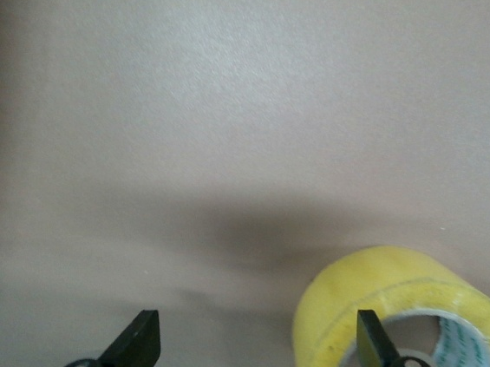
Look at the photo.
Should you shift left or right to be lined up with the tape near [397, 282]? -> Right.
